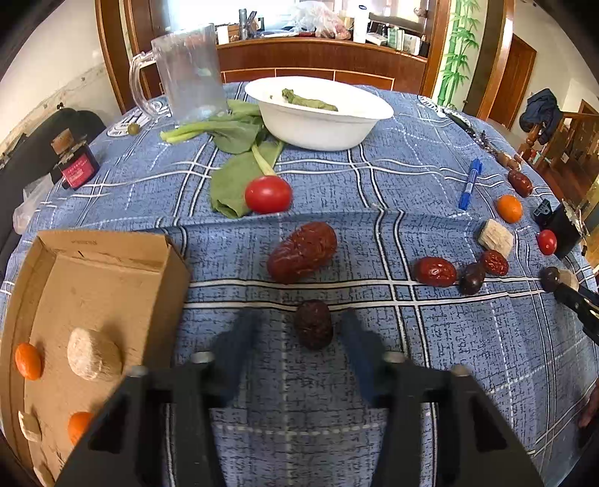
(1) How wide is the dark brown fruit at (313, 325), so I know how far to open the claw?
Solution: Approx. 19 mm.
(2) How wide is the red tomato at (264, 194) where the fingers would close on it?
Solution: Approx. 33 mm.
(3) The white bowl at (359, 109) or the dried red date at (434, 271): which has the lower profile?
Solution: The dried red date.
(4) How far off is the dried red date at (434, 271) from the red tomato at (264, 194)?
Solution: Approx. 123 mm.
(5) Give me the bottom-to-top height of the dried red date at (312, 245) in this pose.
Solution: Approx. 20 mm.
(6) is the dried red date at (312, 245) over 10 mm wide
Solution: Yes.
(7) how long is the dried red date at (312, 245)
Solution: Approx. 45 mm.
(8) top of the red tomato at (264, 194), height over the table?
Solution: Approx. 23 mm.
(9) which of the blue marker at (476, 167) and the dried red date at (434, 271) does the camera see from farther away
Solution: The blue marker.
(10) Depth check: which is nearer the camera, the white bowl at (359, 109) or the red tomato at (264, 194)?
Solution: The red tomato.
